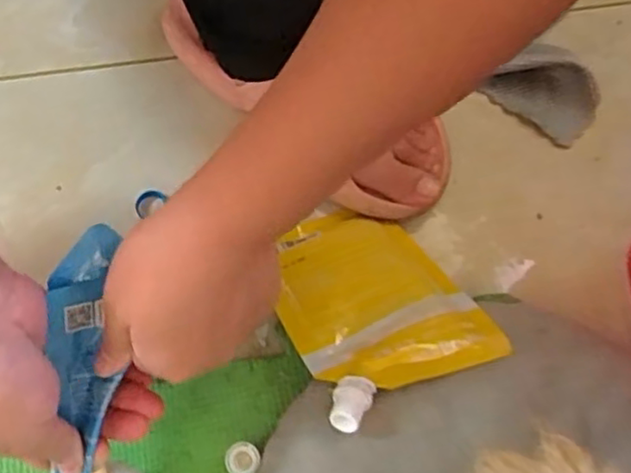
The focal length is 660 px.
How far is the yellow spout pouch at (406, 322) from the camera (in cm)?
40.3
